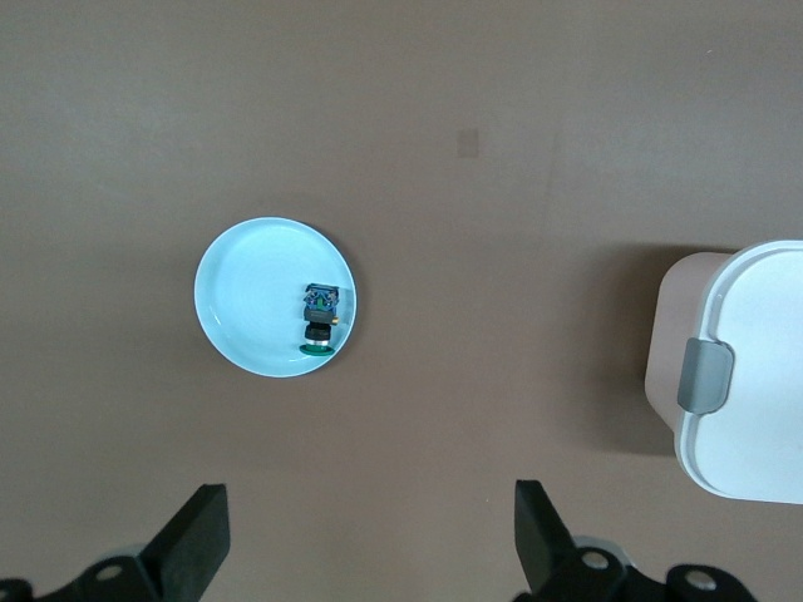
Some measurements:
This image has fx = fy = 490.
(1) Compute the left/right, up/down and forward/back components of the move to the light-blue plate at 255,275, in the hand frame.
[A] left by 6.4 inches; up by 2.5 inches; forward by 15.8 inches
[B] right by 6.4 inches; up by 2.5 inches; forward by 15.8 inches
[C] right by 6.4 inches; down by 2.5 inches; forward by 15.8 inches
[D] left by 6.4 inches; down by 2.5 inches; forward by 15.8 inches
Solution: A
